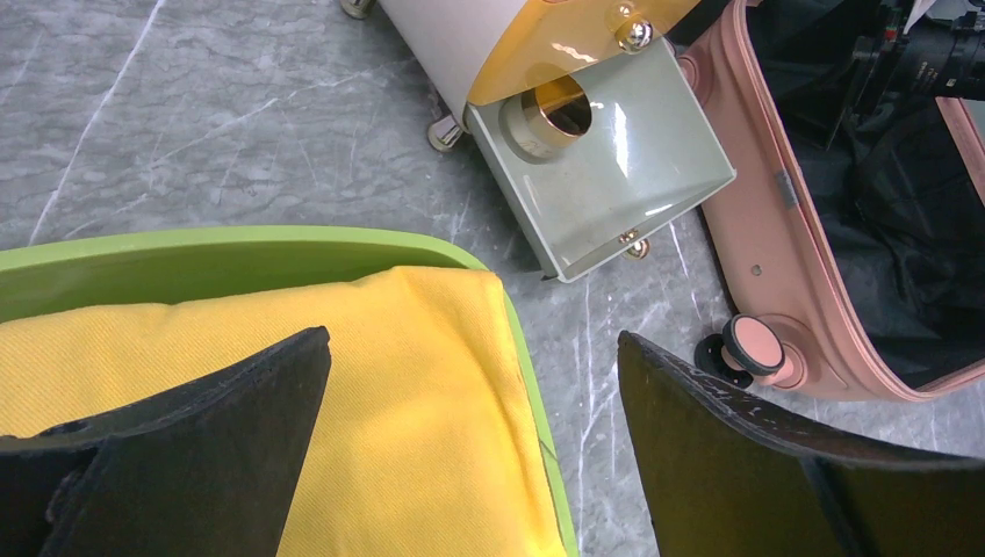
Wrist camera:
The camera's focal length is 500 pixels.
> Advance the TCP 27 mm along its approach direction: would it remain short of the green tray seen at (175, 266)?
Yes.
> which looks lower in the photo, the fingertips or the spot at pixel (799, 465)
The spot at pixel (799, 465) is lower in the photo.
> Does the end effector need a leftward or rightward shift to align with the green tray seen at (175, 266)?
Left, I think.
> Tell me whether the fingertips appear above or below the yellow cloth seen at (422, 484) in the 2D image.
The fingertips appear above the yellow cloth seen at (422, 484) in the 2D image.
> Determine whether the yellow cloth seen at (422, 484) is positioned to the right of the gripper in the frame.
No.
